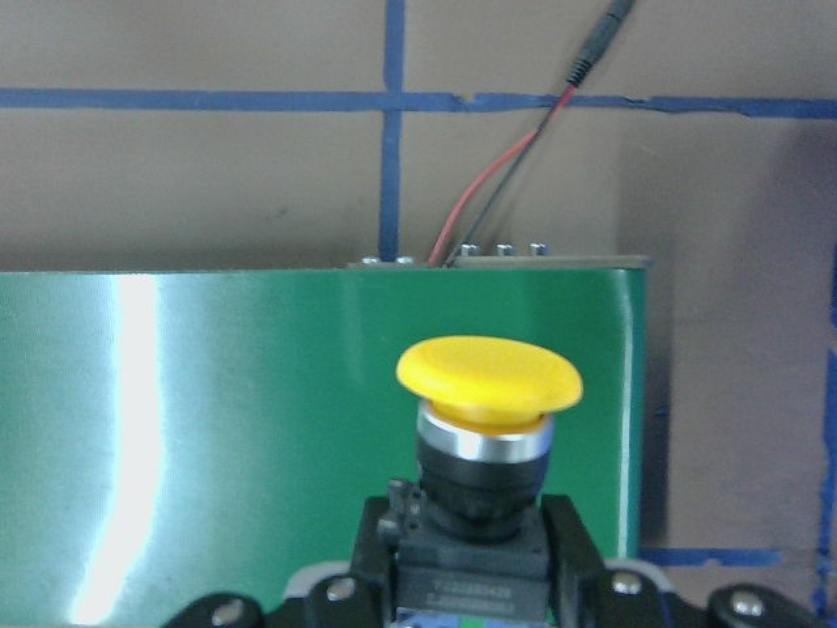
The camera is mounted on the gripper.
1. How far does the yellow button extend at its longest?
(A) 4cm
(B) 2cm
(A)
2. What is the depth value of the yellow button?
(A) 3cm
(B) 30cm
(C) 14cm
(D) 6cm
(C)
